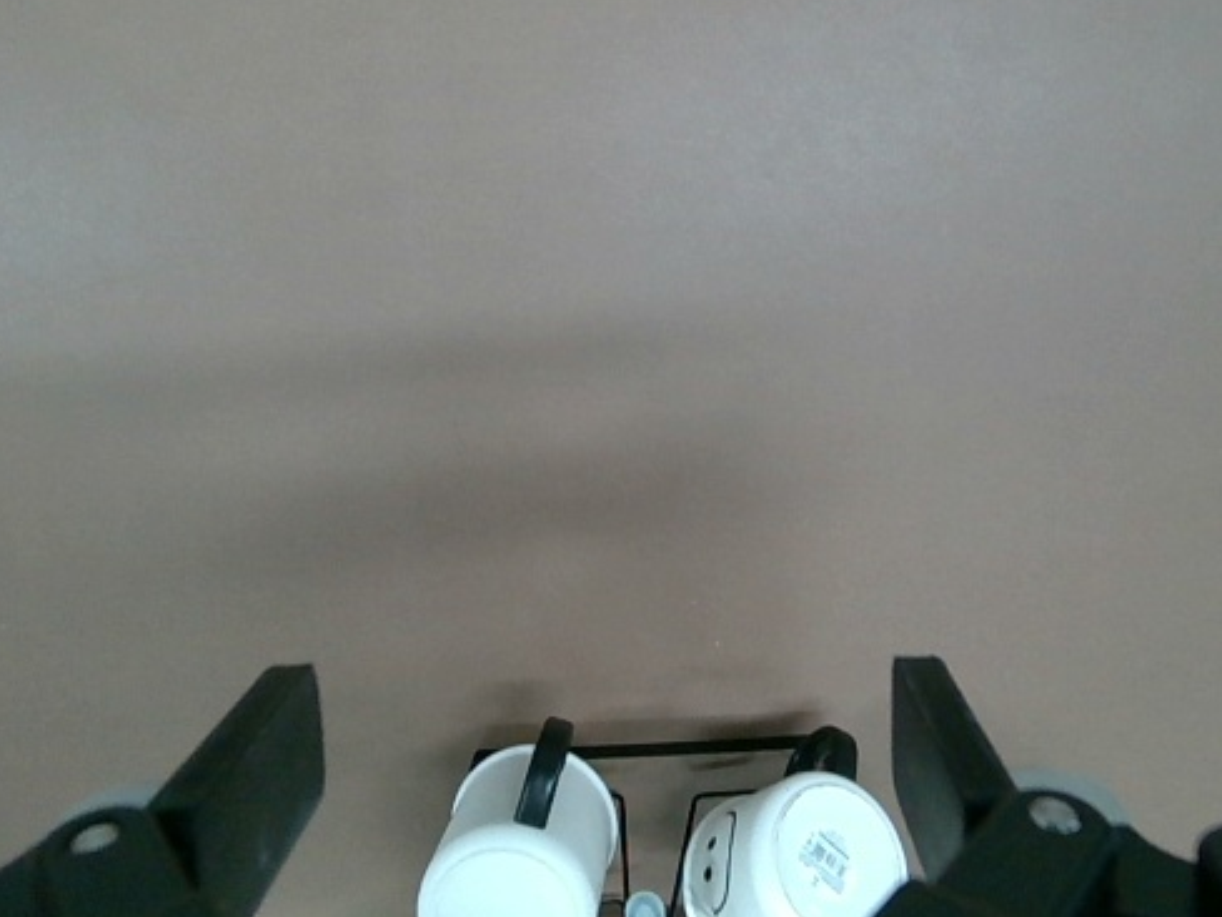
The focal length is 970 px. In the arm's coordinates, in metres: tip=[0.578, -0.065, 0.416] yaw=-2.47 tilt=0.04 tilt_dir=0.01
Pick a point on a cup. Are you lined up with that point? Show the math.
Cup: pixel (524, 853)
Where the gripper would land: (670, 360)
Gap right in the picture: about -0.067 m
Gap up in the picture: about -0.215 m
Picture right, in the arm's axes = (cos(yaw), sin(yaw)) = (cos(-2.47), sin(-2.47)) = (-0.783, -0.622)
Picture up, in the arm's axes = (-sin(yaw), cos(yaw)) = (0.622, -0.783)
Move = gap right * picture right + gap up * picture up = -0.067 * (-0.783, -0.622) + (-0.215) * (0.622, -0.783) = (-0.081, 0.210) m
Goal = tip + move = (0.578, -0.065) + (-0.081, 0.210) = (0.497, 0.145) m
Length of the move = sqrt((-0.081)^2 + 0.210^2) = 0.225 m
Lined up (within 0.02 m)? 0.225 >= 0.02, so no
